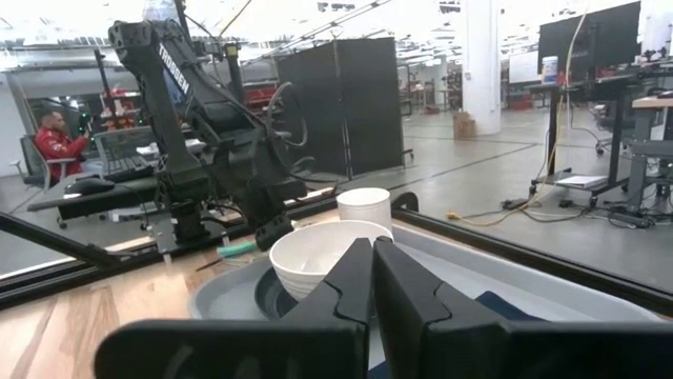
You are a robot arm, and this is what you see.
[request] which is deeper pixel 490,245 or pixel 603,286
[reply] Pixel 490,245.
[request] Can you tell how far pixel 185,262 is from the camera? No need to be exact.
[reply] 60 cm.
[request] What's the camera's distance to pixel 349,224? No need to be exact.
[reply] 48 cm.
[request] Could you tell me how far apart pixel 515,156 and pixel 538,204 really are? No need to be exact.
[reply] 166 cm.
